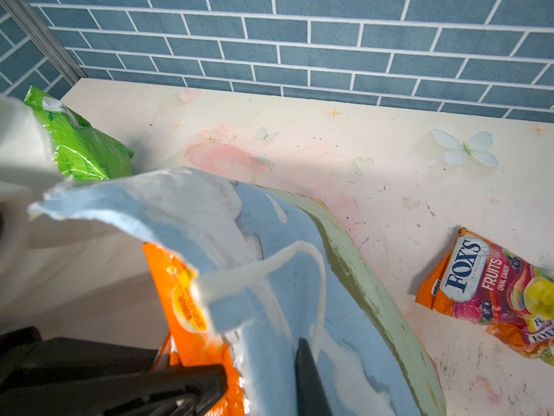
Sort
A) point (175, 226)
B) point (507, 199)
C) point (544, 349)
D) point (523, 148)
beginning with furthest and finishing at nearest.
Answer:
point (523, 148)
point (507, 199)
point (544, 349)
point (175, 226)

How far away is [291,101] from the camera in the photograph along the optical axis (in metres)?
0.526

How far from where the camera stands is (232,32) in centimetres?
47.7

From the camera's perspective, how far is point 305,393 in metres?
0.062

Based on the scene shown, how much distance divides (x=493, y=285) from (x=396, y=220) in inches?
5.41

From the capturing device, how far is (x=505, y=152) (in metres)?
0.404

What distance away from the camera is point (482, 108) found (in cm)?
45.3

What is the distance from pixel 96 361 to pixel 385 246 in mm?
344

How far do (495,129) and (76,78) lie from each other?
0.993m

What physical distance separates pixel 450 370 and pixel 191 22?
0.681 metres

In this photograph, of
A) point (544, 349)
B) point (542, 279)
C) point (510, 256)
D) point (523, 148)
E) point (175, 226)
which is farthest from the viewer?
point (523, 148)

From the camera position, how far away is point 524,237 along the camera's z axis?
32.7 centimetres

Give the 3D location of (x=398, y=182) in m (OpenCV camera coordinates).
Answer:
(0.211, -0.041, 0.395)

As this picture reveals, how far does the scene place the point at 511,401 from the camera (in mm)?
241

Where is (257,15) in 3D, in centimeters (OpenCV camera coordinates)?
(-3.5, -32.8, 44.1)

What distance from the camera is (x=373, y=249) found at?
1.123 ft

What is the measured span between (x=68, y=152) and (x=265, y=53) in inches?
14.80

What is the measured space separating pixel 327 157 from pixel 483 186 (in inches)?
10.42

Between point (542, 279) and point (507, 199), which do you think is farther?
point (507, 199)

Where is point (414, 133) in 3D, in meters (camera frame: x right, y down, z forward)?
(0.269, -0.135, 0.445)

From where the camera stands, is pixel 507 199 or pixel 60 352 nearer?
pixel 60 352

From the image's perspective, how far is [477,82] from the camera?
42.3cm
